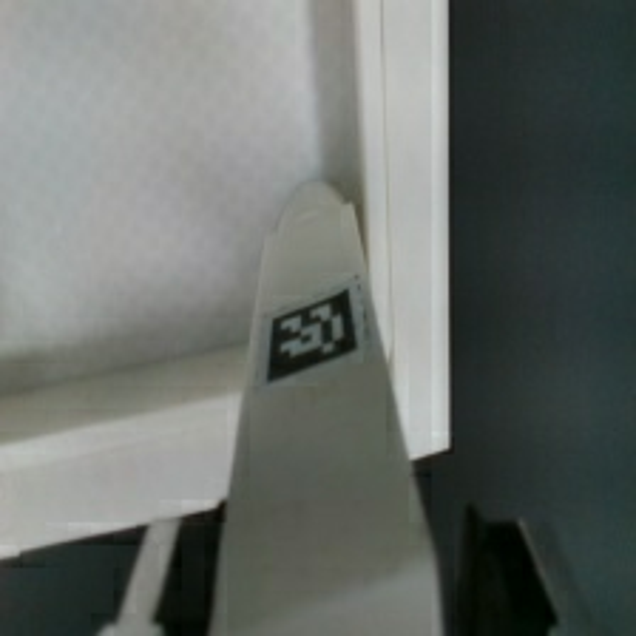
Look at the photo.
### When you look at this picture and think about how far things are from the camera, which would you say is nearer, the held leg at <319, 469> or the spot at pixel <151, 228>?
held leg at <319, 469>

